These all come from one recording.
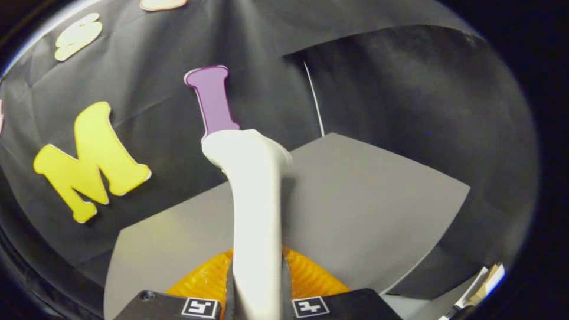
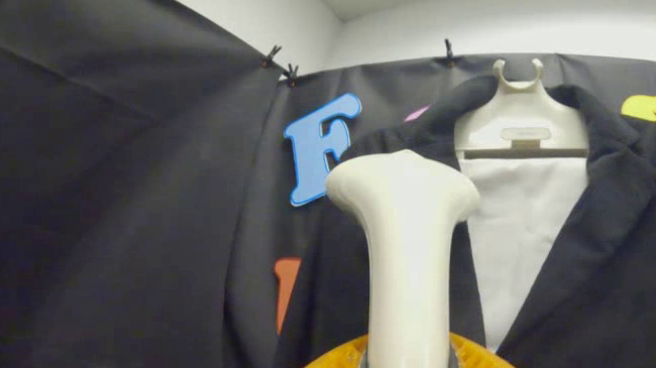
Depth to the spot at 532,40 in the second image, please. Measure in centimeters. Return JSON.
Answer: {"estimate_cm": 95.7}
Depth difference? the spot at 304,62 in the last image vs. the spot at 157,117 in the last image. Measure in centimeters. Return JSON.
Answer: {"estimate_cm": 84.3}
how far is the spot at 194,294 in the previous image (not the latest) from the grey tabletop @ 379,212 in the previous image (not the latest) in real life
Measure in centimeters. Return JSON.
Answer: {"estimate_cm": 20.2}
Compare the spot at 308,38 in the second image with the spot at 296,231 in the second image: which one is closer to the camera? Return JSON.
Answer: {"estimate": "spot at 296,231 in the second image"}
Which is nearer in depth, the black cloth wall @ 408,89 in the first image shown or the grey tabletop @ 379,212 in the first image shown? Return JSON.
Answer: {"estimate": "grey tabletop"}
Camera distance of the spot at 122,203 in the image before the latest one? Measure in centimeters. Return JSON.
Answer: {"estimate_cm": 41.0}
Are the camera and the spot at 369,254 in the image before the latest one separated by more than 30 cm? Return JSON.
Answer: {"estimate": false}
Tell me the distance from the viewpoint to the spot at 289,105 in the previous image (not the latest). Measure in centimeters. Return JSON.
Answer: {"estimate_cm": 62.4}
